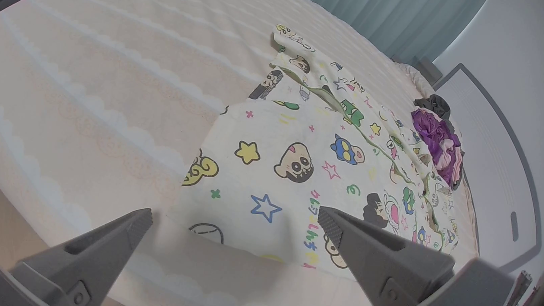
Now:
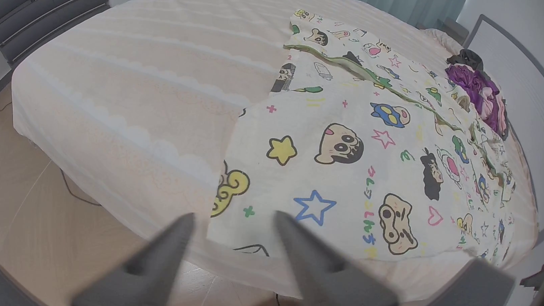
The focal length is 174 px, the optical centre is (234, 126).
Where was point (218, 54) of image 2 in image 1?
[165, 78]
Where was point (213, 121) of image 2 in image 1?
[136, 187]
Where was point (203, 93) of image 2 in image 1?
[130, 140]
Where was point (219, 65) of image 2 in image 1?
[161, 96]
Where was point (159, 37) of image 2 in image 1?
[105, 36]
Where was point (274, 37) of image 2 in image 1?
[240, 59]
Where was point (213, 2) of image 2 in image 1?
out of view
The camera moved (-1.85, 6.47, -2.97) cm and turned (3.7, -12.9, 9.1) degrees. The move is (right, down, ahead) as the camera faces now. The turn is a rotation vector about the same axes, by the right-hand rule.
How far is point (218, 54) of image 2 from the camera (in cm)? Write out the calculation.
In image 1: (165, 78)
Lens distortion: small
Corrected for the turn = (165, 78) rotated by (-3.7, 12.9, -9.1) degrees = (203, 100)
Shift in y = 100 - 54 = 46 px
Pixels from centre = 100 - 126 = -26 px
Depth = (focal length · move down - pixels from centre · move ahead) / shift = (174 · 6.47 - (-26) · (-2.97)) / 46 = (1125.78 - 77.22) / 46 = 1048.56 / 46 = 22.8 cm
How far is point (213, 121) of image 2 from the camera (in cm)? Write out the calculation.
In image 1: (136, 187)
Lens distortion: too large to triangulate
Depth ≈ 15.1 cm
